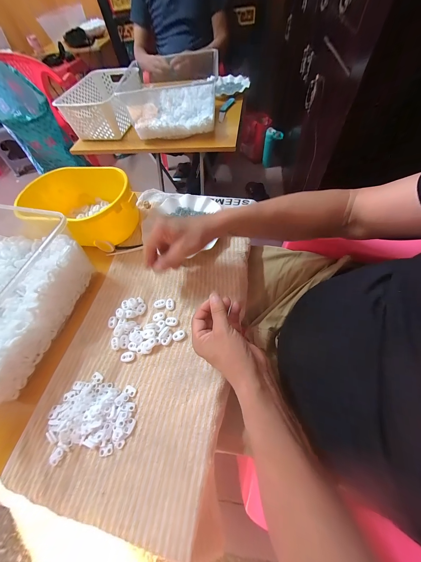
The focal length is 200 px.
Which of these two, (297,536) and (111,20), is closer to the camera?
(297,536)

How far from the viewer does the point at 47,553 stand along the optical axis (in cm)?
59.2

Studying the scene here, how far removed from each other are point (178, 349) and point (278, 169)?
1.564 metres

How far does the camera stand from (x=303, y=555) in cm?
18.1

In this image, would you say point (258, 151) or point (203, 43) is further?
point (258, 151)

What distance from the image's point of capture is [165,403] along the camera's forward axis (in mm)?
300

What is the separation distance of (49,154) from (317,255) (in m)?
1.409

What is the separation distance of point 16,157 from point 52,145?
39.90 inches

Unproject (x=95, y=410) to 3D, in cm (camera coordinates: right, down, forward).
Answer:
(-16.4, 18.5, 28.7)

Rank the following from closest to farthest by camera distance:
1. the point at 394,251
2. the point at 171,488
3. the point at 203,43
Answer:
the point at 171,488 → the point at 394,251 → the point at 203,43

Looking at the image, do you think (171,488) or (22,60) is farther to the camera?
(22,60)

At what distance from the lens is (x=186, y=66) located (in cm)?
97.5

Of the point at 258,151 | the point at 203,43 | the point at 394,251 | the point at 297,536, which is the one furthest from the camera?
the point at 258,151

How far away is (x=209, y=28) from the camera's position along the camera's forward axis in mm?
1083

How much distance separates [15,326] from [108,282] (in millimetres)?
152

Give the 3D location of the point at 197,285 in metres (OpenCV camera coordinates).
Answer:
(-0.025, 0.008, 0.391)

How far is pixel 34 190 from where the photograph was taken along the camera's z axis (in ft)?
1.514

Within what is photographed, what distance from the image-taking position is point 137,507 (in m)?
0.247

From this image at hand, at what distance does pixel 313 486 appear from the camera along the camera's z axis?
0.201 m

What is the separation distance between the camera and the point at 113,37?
1306 mm

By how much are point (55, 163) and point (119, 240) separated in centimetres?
112.3

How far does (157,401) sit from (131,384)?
0.051 meters

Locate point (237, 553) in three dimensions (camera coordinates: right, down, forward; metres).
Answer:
(0.074, 0.749, 0.553)
